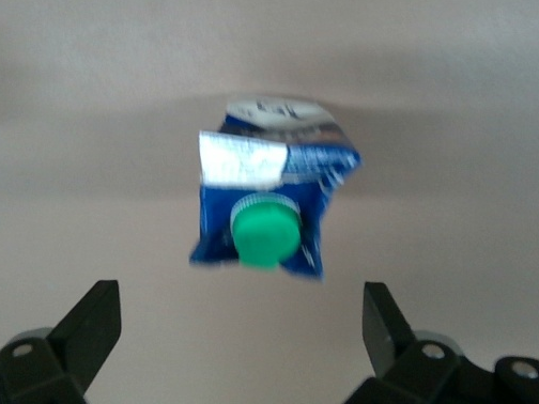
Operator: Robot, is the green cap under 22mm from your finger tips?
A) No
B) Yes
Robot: A
